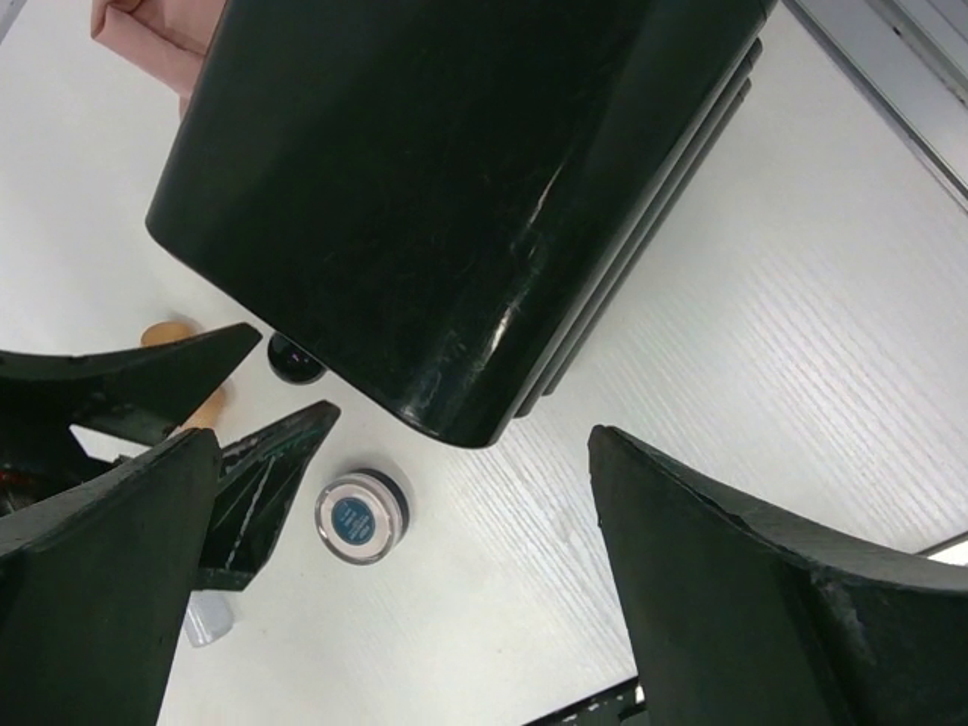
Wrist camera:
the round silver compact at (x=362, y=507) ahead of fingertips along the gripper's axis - 13.0 cm
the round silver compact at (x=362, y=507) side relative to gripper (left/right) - left
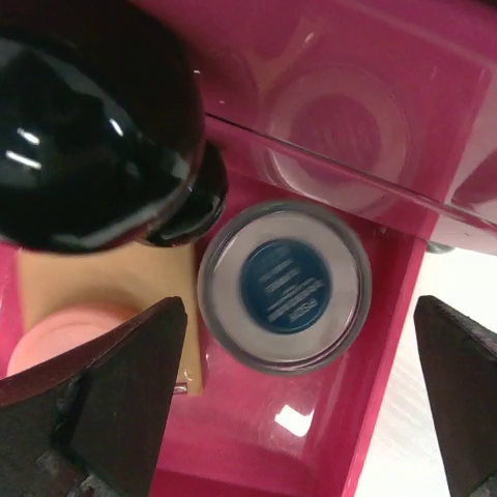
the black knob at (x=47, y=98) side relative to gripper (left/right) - left
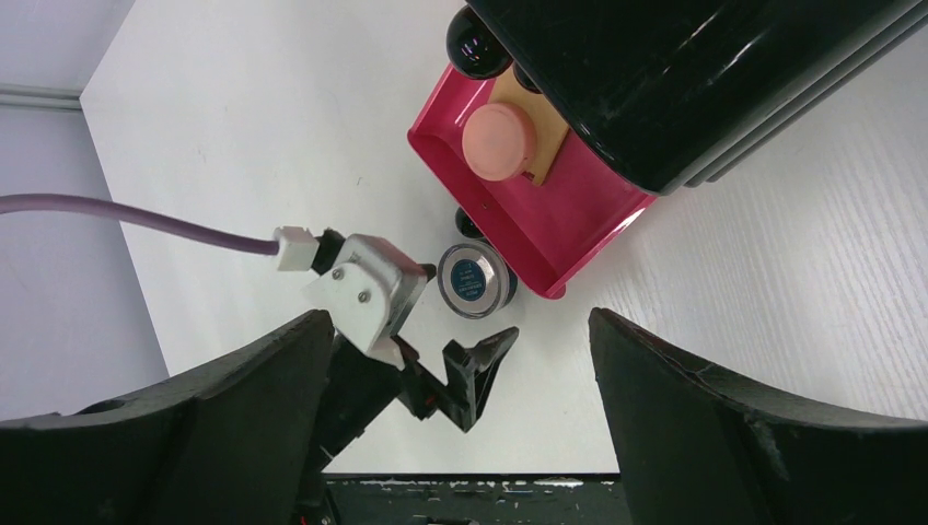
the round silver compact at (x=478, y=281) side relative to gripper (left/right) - right
